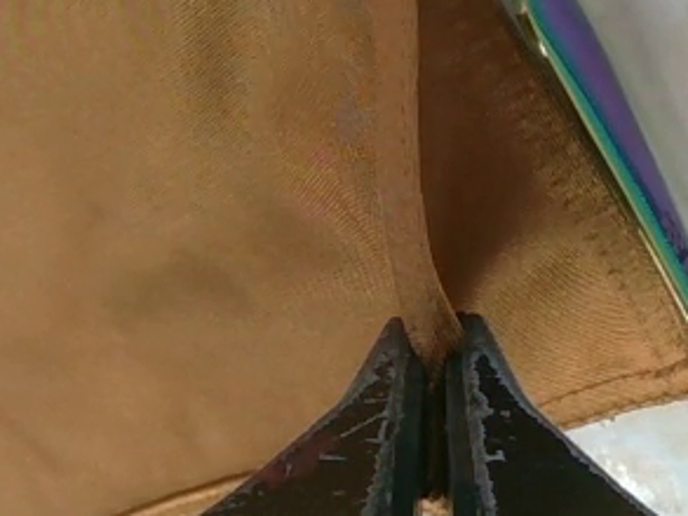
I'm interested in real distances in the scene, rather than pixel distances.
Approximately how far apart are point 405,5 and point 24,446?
0.508 feet

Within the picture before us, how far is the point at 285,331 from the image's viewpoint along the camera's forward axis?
19.2 cm

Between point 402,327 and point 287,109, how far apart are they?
4.4 cm

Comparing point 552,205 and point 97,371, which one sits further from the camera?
point 97,371

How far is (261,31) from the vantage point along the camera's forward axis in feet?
0.51

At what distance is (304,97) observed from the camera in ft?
0.52

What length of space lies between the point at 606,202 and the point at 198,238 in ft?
0.25

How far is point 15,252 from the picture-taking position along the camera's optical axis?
0.21 m

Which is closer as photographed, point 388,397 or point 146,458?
point 388,397

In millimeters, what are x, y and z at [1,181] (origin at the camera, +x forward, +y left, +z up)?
(201, 64, 15)

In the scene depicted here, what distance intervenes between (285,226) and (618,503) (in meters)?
0.10

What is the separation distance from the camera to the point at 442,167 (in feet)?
0.51

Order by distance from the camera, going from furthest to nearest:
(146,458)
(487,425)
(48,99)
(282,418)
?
(146,458) > (282,418) > (48,99) > (487,425)

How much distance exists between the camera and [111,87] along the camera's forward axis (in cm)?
17.5

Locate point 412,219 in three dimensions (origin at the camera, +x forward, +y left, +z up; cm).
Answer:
(15.8, -1.1, 0.6)

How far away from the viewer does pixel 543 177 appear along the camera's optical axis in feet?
0.49

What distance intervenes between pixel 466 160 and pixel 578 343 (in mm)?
37

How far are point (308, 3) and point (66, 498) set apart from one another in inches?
5.97

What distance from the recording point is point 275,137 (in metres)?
0.17

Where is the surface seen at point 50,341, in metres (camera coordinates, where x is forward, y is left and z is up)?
(0.222, 0.060, -0.017)

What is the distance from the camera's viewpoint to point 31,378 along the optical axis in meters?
0.23

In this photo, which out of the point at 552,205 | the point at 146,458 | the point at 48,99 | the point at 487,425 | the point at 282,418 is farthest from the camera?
the point at 146,458
